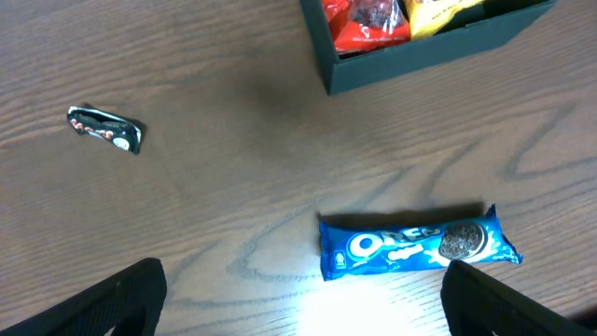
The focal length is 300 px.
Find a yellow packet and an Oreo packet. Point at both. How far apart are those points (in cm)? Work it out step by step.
Yellow packet: pixel (425, 18), depth ≈ 28.6 cm
Oreo packet: pixel (367, 251), depth ≈ 27.8 cm
Gap across the image ≈ 22.6 cm
Depth gap = 28.6 - 27.8 = 0.8 cm
Total distance = sqrt(gap across the image^2 + depth gap^2) = sqrt(22.6^2 + 0.8^2) = 22.6 cm
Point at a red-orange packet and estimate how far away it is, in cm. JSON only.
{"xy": [369, 27], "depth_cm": 28.2}
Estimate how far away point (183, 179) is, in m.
0.33
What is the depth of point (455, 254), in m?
0.28
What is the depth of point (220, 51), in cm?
34.5
